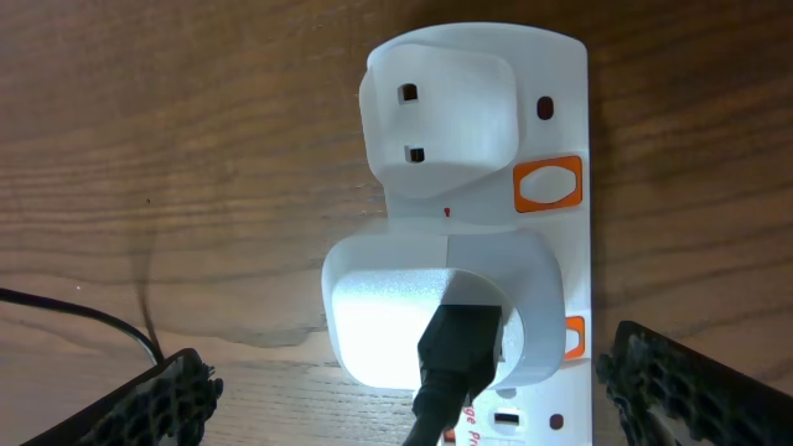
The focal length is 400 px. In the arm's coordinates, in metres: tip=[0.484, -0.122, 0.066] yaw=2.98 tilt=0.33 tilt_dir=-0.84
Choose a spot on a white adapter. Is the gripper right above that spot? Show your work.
White adapter: pixel (475, 117)
Going straight down, the gripper lands at: (405, 340)
Offset right in the image ≈ 0.014 m
Offset up in the image ≈ 0.058 m
Image right, in the arm's axes = (cos(yaw), sin(yaw)) = (cos(2.98), sin(2.98)) = (-0.987, 0.161)
Image up, in the arm's axes = (-sin(yaw), cos(yaw)) = (-0.161, -0.987)
Move = offset right · image right + offset up · image up = 0.014 · (-0.987, 0.161) + 0.058 · (-0.161, -0.987) = (-0.023, -0.055) m
New position = tip + move = (0.484, -0.122) + (-0.023, -0.055) = (0.461, -0.177) m
Distance to move = √((-0.023)² + (-0.055)²) = 0.060 m
Lined up (within 0.02 m)? 0.060 ≥ 0.02, so no
